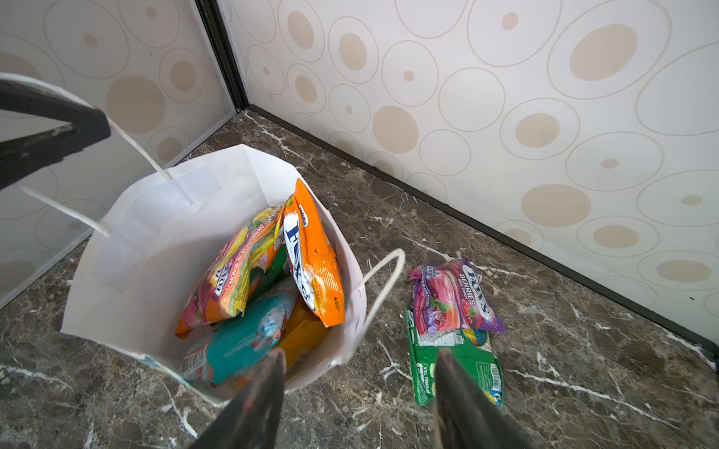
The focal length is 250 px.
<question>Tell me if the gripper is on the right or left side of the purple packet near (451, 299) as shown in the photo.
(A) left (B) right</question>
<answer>A</answer>
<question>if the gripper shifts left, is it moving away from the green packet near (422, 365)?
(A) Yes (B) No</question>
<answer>A</answer>
